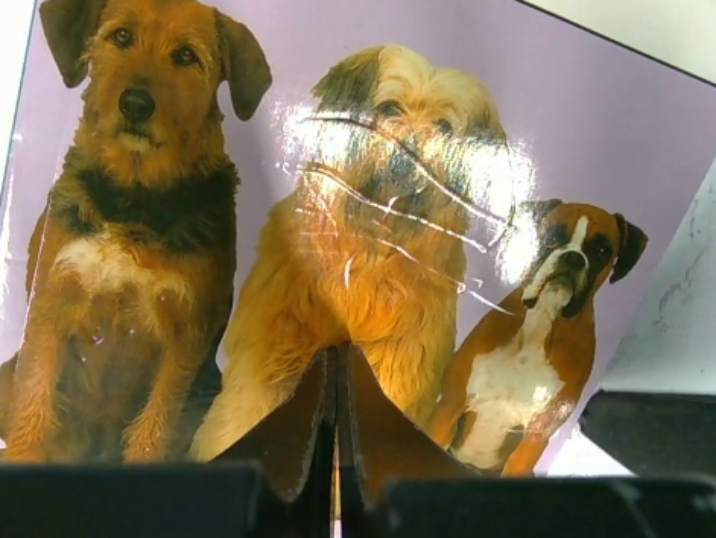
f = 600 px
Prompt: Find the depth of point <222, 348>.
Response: about 5.7 inches

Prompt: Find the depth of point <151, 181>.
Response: about 5.0 inches

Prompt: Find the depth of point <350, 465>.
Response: about 3.1 inches

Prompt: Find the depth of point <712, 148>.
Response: about 6.1 inches

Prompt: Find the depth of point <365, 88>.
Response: about 5.2 inches

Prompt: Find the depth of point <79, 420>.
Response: about 5.5 inches

